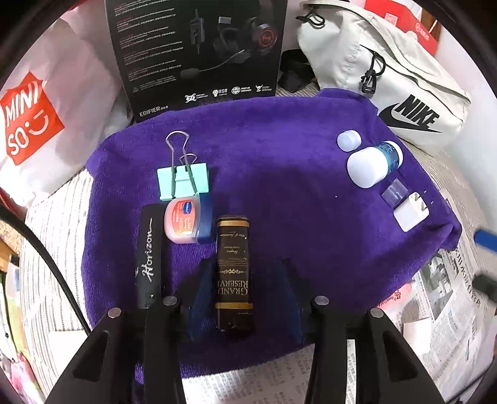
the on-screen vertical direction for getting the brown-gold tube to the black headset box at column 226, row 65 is up
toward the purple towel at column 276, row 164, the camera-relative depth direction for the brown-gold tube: farther
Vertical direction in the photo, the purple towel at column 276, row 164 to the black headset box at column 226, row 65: up.
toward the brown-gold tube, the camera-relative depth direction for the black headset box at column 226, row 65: closer
